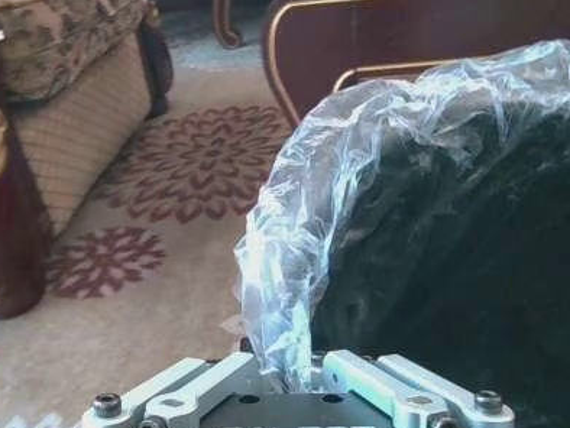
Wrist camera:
lens-to-surface at [154, 203] distance: 116.9 centimetres
lens-to-surface at [226, 223] distance: 107.5 centimetres
lens-to-surface at [187, 62] distance: 201.3 centimetres
